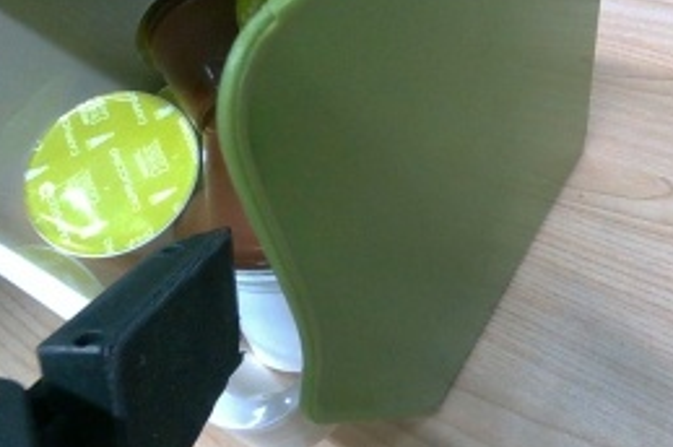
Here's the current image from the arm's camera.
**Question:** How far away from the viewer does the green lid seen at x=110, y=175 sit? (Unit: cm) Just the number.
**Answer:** 16.4

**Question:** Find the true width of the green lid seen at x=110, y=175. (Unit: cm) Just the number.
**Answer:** 5.3

